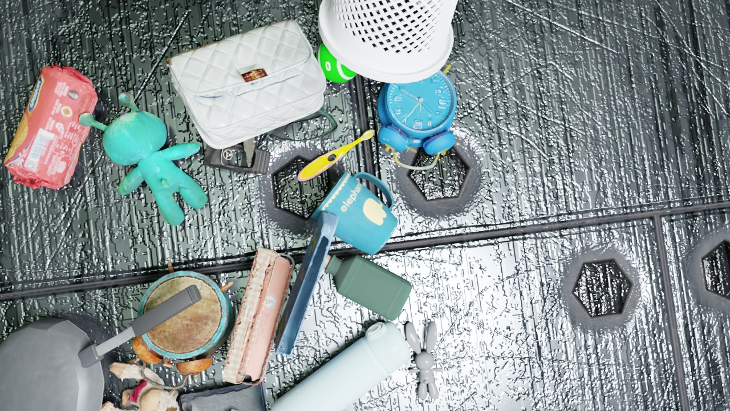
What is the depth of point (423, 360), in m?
0.743
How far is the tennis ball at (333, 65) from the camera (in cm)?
75.3
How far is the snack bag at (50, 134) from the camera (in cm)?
71.8
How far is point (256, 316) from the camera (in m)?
0.699
